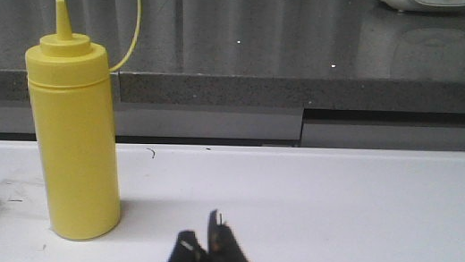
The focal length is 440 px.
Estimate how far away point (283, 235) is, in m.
0.402
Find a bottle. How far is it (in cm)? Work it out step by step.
Position in the image: (68, 65)
Endpoints: (34, 122), (113, 115)
Size in pixels = √((113 - 34)² + (122 - 115)²) = 79 px
Actual size ≈ 6.2 cm
Depth = focal length × actual size / size in pixels = 440 × 6.2 / 79 = 34.5 cm
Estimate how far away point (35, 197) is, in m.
0.450
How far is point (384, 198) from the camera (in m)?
0.458
